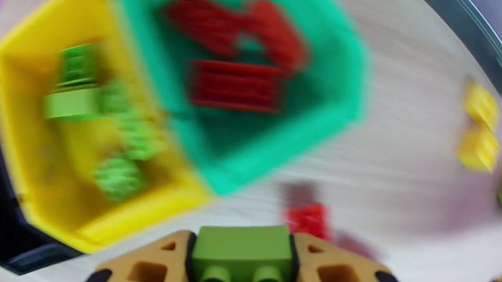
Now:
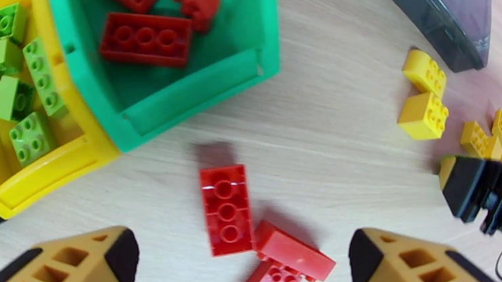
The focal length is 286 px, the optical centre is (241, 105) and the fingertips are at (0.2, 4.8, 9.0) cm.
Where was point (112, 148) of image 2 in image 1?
[210, 195]
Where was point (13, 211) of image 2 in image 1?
[99, 247]
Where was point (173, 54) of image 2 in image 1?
[264, 102]
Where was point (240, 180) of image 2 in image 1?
[325, 217]
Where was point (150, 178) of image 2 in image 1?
[236, 213]
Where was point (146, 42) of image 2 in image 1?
[237, 91]
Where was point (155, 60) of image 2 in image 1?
[246, 109]
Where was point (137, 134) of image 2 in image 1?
[236, 184]
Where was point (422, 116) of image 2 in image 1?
[475, 148]
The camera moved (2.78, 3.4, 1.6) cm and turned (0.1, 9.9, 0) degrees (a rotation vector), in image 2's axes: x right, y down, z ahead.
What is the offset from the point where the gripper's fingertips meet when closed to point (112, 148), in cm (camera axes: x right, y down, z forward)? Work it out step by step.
Same point in image 1: (210, 195)
Lens distortion: small
With the camera's turn undone = (210, 195) rotated by (-0.1, -9.9, 0) degrees = (158, 199)
Disparity in y = 199 - 148 = 51 px
Pixels from centre = 199 - 105 = 94 px
Depth = (focal length * move down - pixels from centre * move ahead) / disparity = (286 * 3.4 - 94 * 1.6) / 51 = (972.4 - 150.4) / 51 = 822 / 51 = 16.1 cm
Right of the camera ~ -8.0 cm
Down from the camera ~ 2.6 cm
From the fingertips = (right, down, depth) - fingertips = (-8.0, 2.6, 16.1) - (0.2, 4.8, 9.0) = (-8.2, -2.2, 7.1) cm
Between the fingers? no
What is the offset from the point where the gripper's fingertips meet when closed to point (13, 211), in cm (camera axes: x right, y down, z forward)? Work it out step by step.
Same point in image 1: (99, 247)
Lens distortion: small
With the camera's turn undone = (99, 247) rotated by (-0.1, -9.9, 0) degrees = (31, 264)
Disparity in y = 264 - 211 = 53 px
Pixels from centre = 264 - 105 = 159 px
Depth = (focal length * move down - pixels from centre * move ahead) / disparity = (286 * 3.4 - 159 * 1.6) / 53 = (972.4 - 254.4) / 53 = 718 / 53 = 13.5 cm
Right of the camera ~ -16.1 cm
Down from the camera ~ 7.5 cm
From the fingertips = (right, down, depth) - fingertips = (-16.1, 7.5, 13.5) - (0.2, 4.8, 9.0) = (-16.3, 2.7, 4.5) cm
Between the fingers? no
